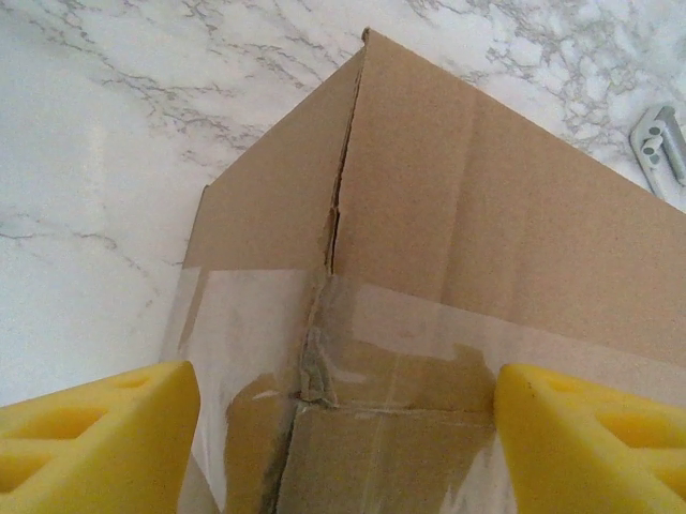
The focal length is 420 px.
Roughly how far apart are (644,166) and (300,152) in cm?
43.4

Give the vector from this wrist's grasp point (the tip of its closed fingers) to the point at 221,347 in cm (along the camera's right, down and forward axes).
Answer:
(-3.5, -0.3, 2.5)

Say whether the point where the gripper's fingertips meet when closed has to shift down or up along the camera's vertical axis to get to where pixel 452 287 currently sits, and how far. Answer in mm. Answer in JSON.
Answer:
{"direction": "up", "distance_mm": 22}

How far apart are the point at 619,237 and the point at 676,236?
3.1 centimetres

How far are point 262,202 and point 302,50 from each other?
0.163 m

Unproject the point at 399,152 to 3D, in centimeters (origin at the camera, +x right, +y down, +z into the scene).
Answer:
(1.2, -2.2, 8.8)

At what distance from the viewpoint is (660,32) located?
1.433ft

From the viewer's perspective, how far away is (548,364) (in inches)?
4.20

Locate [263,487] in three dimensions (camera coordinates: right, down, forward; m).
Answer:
(-0.014, 0.042, 0.076)

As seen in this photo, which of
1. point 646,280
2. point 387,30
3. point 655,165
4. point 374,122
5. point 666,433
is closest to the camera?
point 666,433

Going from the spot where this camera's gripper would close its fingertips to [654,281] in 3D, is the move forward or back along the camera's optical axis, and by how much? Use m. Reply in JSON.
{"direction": "forward", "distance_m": 0.036}

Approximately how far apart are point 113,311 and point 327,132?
6.25 inches

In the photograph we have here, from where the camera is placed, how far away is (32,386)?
0.184m

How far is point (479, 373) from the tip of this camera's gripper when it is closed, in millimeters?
31

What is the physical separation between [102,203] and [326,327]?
6.58 inches

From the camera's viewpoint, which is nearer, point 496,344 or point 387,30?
point 496,344

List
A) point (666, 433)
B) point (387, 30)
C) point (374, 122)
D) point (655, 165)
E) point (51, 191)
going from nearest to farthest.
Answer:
point (666, 433) < point (374, 122) < point (51, 191) < point (387, 30) < point (655, 165)

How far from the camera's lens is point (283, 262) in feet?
0.310

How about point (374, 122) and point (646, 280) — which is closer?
point (374, 122)

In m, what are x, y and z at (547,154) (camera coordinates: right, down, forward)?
(0.055, -0.027, 0.112)

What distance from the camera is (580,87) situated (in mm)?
372

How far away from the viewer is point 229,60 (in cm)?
22.7

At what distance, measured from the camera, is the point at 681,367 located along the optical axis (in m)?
0.136

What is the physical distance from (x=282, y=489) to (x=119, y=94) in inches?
7.90

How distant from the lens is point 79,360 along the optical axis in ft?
0.630

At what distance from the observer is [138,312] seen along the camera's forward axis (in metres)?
0.204
